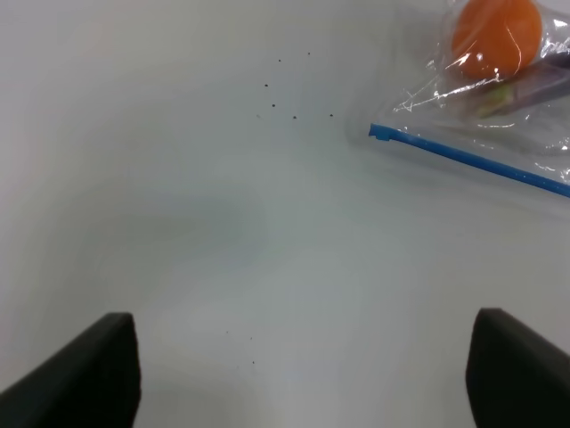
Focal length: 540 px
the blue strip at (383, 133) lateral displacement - 89 mm right
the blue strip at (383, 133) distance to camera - 521 mm
